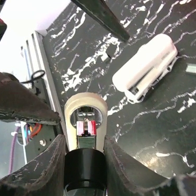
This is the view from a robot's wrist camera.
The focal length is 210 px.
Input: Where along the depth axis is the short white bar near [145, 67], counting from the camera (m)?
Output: 0.301 m.
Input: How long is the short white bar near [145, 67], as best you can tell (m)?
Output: 0.099 m.
